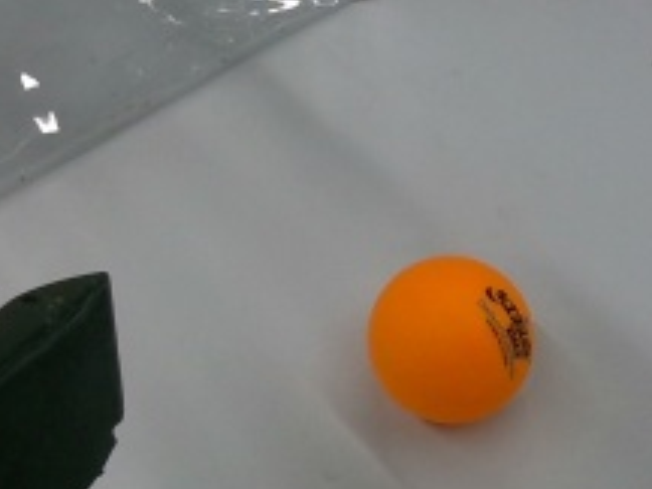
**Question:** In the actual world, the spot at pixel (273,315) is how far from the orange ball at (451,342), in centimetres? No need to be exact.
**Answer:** About 6 cm, straight-line.

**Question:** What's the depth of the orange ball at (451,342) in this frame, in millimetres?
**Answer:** It's 140 mm away.

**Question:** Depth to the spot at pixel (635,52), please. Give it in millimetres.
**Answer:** Roughly 240 mm.

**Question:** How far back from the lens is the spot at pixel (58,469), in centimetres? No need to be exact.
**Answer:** That's 7 cm.

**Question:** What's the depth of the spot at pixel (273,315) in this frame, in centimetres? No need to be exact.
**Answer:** The depth is 18 cm.

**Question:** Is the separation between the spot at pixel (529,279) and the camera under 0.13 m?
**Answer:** No

